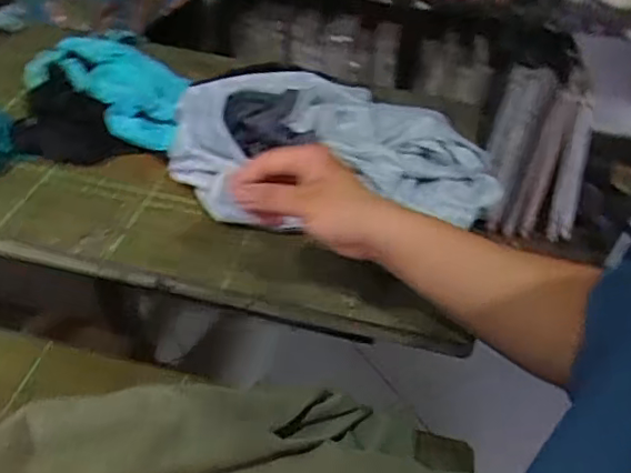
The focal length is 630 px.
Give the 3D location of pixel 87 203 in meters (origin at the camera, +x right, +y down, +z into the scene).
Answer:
(-0.212, -0.030, 0.578)

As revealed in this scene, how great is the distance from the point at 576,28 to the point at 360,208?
187.4 centimetres

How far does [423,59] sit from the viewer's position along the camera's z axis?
1842 millimetres

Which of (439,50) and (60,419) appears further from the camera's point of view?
(439,50)

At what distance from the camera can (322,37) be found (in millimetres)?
1879

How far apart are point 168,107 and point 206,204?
5.48 inches

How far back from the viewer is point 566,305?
17.53 inches

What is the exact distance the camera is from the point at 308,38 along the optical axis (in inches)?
72.75

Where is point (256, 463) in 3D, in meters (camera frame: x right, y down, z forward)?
(-0.037, 0.140, 0.385)

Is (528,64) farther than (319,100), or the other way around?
(528,64)

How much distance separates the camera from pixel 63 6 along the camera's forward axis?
5.493 feet

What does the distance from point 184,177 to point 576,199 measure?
1.866m

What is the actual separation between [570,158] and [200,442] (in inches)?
75.29

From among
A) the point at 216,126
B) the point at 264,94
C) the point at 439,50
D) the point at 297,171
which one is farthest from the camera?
the point at 439,50

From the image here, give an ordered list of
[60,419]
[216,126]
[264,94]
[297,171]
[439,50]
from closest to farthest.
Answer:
[60,419], [297,171], [216,126], [264,94], [439,50]

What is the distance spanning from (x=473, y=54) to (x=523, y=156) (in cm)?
34.9

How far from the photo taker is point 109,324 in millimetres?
1340

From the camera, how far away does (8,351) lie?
43.6 centimetres

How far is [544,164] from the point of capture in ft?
6.484

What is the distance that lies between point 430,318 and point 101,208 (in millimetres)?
312

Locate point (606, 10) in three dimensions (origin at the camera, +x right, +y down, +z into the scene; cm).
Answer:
(89.9, -70.0, 197.3)

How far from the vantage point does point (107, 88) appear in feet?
2.197

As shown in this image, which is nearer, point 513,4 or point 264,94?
point 264,94
